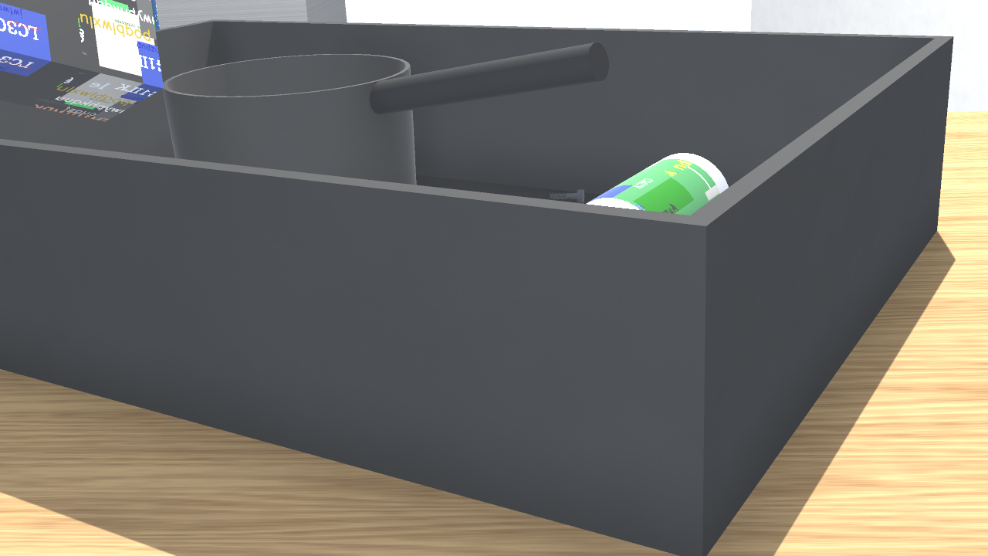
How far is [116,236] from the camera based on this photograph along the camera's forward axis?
19.23 inches

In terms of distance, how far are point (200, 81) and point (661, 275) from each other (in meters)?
0.553

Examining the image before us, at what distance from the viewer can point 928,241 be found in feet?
2.220

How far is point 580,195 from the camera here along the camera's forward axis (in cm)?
78.2

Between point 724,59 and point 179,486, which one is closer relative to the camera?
point 179,486

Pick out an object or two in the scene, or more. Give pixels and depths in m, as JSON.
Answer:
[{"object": "pot", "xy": [346, 115], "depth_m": 0.715}]

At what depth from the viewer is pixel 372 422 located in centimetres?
44.3

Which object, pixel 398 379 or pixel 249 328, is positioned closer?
pixel 398 379

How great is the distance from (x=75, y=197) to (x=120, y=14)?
0.278 metres

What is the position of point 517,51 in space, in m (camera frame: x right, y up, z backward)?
(0.017, 0.163, -0.804)

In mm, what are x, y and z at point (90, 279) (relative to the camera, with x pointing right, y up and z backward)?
(-184, -1, -508)

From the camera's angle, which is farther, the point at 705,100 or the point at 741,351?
the point at 705,100

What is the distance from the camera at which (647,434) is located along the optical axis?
0.376m

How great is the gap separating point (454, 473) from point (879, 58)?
1.338ft

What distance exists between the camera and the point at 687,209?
61.8 cm

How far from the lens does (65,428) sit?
0.503 m

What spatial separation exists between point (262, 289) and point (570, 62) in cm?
25.6

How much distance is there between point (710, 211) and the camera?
1.163ft
